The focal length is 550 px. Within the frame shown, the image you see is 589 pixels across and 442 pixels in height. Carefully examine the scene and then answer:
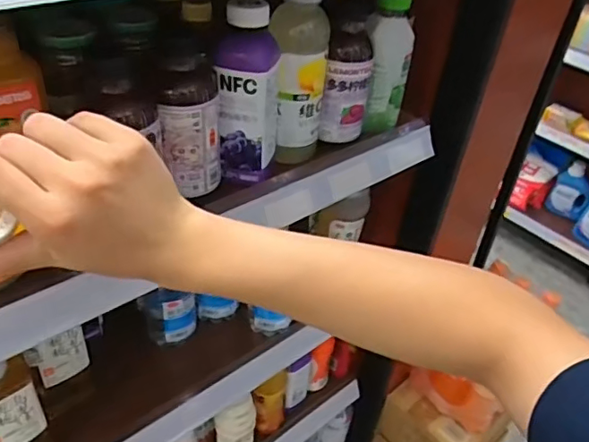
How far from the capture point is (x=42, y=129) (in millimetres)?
279

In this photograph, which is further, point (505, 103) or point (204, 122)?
point (505, 103)

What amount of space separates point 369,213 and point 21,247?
27.27 inches

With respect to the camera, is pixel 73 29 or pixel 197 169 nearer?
pixel 73 29

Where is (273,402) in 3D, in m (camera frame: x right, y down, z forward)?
(-0.039, 0.336, 1.011)

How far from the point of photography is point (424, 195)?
856mm

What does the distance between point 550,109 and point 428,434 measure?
154.7 centimetres

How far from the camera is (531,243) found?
2394 mm

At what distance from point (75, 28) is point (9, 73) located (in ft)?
0.24

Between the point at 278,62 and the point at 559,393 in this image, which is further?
the point at 278,62

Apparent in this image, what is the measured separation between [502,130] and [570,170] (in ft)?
4.98

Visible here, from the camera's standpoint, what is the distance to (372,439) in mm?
1314

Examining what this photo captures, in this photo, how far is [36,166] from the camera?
0.877 ft

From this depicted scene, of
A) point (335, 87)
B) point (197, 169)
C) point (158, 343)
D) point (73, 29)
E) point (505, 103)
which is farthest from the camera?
point (505, 103)

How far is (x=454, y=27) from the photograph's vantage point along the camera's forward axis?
72.1cm

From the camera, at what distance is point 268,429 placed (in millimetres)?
1034

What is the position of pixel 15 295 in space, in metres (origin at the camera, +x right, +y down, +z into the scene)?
(-0.238, 0.064, 0.466)

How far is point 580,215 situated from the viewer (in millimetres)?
2354

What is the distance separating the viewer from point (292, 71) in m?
0.57

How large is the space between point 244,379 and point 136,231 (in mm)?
674

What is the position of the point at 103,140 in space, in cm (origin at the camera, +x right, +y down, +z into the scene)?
(-9.9, -4.2, 28.5)

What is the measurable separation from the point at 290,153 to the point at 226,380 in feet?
1.44

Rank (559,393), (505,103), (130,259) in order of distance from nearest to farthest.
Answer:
(559,393) < (130,259) < (505,103)
